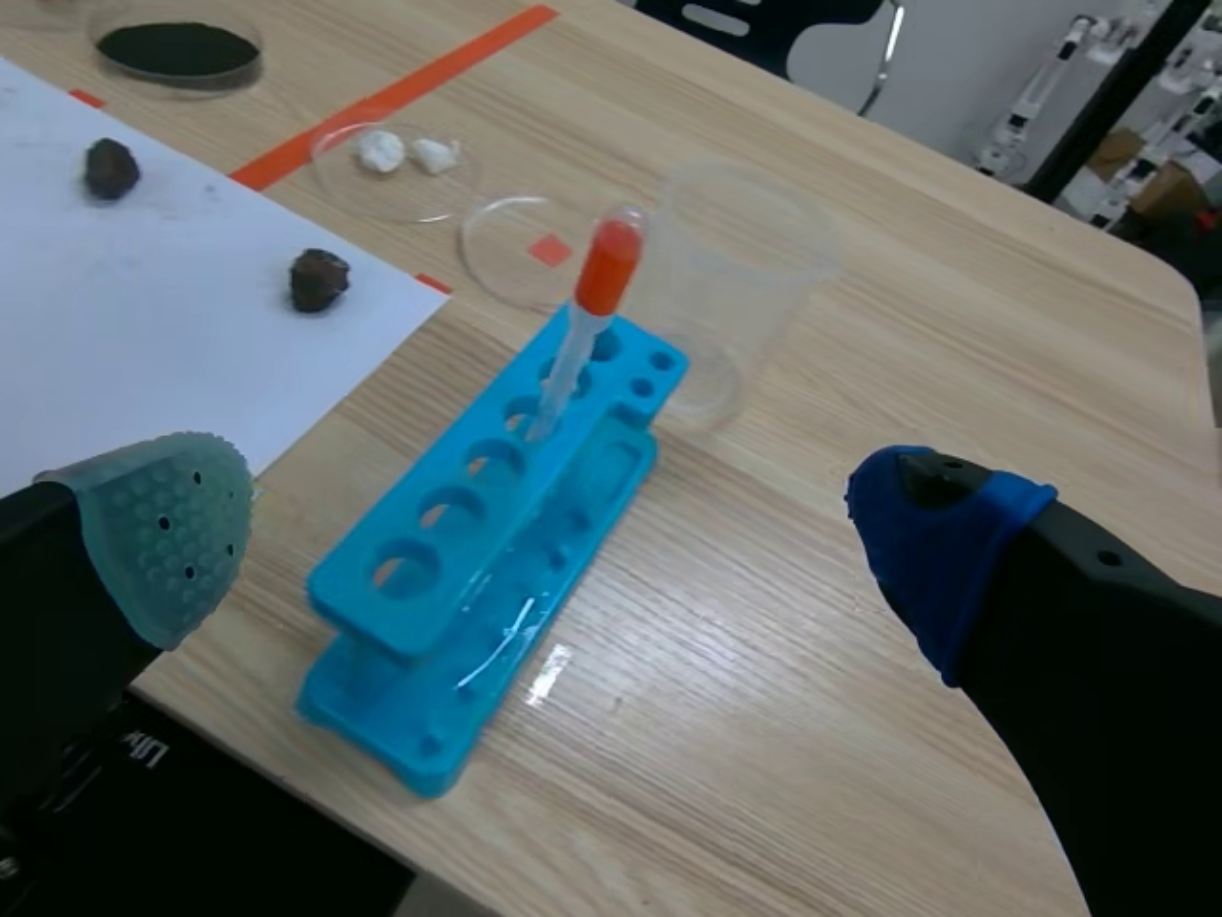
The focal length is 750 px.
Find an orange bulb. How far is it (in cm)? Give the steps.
Location: (617, 247)
Opposite edges: (588, 253), (633, 268)
Span in pixels = √((633 − 588)² + (268 − 253)²) = 47 px
Actual span ≈ 1.1 cm
Depth = focal length × actual span / span in pixels = 750 × 1.1 / 47 = 17.6 cm
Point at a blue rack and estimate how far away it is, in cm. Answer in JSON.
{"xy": [447, 583], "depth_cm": 19.9}
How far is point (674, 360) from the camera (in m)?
0.27
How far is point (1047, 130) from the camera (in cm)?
164.7
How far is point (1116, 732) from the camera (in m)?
0.07
